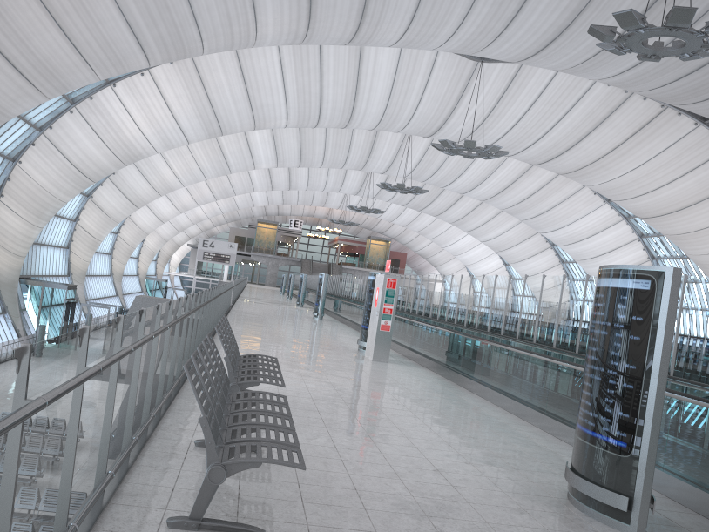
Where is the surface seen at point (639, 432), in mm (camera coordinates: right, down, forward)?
(1984, 1159, 5403)

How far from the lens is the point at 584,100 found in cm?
4294

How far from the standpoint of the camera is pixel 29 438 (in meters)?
2.90

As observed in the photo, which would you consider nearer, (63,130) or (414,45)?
(414,45)

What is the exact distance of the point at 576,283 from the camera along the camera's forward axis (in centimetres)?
1335

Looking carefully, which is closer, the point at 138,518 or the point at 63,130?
the point at 138,518

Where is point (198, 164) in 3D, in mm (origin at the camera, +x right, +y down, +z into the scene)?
(-12559, -8174, 61900)

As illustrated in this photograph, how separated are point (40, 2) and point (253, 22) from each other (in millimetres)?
7406

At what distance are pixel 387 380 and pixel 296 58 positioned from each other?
31116 millimetres

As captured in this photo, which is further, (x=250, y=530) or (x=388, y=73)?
(x=388, y=73)

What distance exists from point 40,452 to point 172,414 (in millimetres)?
4242

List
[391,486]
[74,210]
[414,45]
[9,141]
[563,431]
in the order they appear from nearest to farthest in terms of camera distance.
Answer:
[391,486]
[563,431]
[414,45]
[9,141]
[74,210]

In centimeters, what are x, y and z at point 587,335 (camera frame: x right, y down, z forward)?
(377, 113, 1260)

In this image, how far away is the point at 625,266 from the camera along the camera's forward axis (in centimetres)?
575

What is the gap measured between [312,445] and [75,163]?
40.4 meters

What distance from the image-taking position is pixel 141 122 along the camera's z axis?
42.9 m

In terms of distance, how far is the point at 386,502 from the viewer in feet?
17.3

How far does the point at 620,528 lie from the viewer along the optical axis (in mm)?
5426

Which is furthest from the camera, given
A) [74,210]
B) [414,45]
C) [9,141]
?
[74,210]

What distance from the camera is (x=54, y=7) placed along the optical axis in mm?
24416

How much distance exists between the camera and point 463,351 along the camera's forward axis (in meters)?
14.0

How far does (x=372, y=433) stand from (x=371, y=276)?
402 inches

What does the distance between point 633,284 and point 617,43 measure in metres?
18.6
